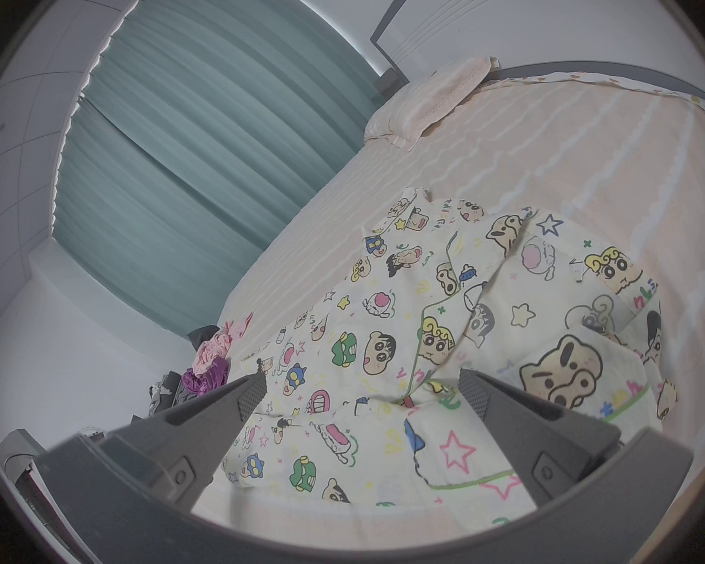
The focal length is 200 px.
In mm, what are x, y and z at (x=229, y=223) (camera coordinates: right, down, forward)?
(-991, -456, 1462)

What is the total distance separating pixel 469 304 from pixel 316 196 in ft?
3.722

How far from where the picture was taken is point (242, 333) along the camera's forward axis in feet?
2.231

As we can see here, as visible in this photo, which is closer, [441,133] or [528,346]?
[528,346]

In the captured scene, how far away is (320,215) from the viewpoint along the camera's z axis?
783 mm

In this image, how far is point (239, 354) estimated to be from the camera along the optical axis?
23.59 inches

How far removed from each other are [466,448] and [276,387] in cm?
33.1

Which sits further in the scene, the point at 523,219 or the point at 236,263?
the point at 236,263

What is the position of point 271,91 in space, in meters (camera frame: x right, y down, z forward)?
(-0.547, -1.258, 0.988)

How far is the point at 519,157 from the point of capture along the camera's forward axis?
0.218 m

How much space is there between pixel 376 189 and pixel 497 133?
0.317 m

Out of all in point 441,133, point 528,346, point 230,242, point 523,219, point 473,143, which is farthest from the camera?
point 230,242

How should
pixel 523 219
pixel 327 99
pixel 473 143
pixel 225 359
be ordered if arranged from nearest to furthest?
pixel 523 219
pixel 473 143
pixel 225 359
pixel 327 99

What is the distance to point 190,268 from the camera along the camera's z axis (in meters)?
1.601

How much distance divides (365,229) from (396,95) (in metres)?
0.979

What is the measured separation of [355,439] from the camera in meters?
0.174

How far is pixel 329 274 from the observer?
1.433 ft

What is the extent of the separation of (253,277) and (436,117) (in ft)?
3.782

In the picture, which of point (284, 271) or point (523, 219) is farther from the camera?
point (284, 271)

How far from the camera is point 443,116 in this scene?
469 mm

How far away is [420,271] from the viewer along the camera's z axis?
25.6cm

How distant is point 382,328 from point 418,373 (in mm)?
79

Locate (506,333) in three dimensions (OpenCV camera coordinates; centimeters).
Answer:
(12.4, 4.2, 13.8)
